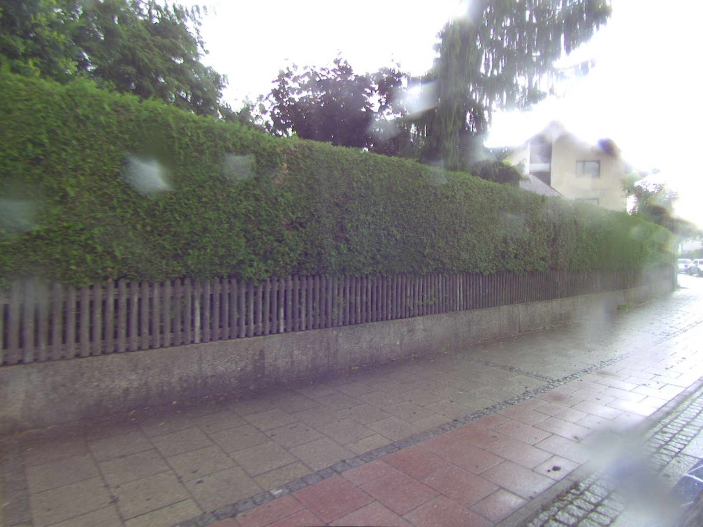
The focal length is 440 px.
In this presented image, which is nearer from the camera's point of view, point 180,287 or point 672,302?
point 180,287

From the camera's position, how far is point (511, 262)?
7445mm

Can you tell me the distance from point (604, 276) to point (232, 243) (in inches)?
399

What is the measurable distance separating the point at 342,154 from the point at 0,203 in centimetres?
322

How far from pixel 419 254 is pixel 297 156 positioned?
215cm

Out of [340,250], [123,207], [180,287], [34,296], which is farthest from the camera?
[340,250]

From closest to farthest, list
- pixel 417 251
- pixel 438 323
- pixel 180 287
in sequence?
1. pixel 180 287
2. pixel 417 251
3. pixel 438 323

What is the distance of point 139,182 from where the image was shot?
3.60 meters

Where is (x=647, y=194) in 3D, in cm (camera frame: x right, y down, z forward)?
(1513, -338, 2237)

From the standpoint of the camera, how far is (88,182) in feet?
11.0

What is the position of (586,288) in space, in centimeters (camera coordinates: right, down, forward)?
(540, 56, 1006)

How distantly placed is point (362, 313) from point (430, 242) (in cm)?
143

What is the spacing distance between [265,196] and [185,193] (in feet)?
2.53

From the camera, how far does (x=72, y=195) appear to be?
3.30 m

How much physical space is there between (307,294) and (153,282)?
63.1 inches

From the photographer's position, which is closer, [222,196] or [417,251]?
[222,196]

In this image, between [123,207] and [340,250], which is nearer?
[123,207]

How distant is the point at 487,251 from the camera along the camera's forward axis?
6984 millimetres

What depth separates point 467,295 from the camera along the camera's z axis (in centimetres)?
679

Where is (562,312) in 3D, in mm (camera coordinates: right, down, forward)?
(4305, 950, 8962)

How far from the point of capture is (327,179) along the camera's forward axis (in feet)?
15.8

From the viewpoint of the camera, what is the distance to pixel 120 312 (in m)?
3.58

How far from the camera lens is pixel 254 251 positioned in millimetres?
4299
